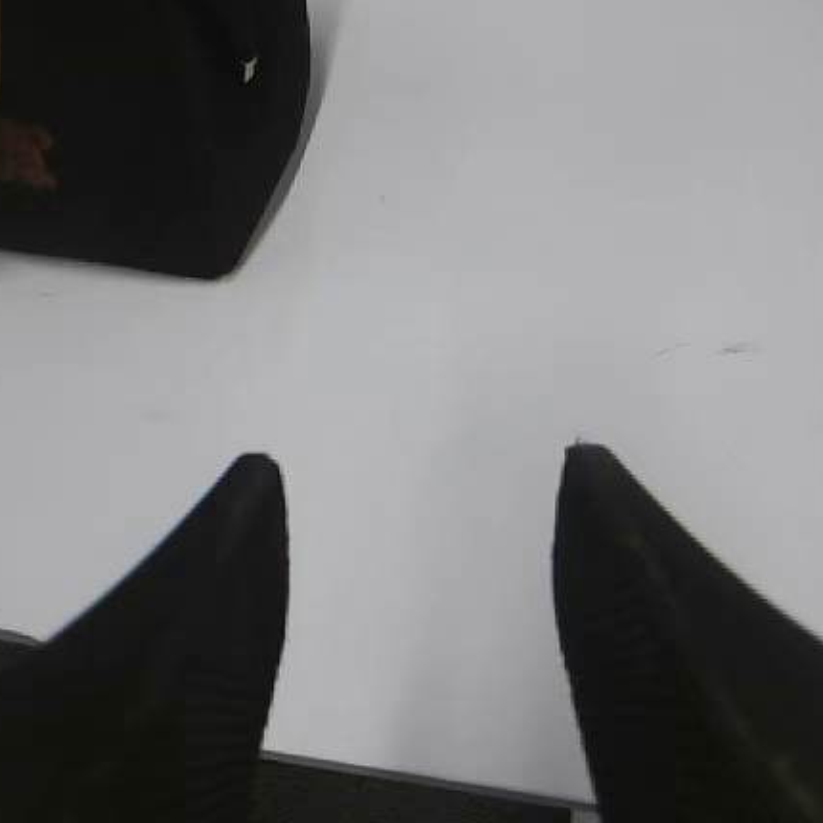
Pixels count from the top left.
The gap between the jaw tips and the black bag at [134, 138] is about two hundred eighty-six millimetres.
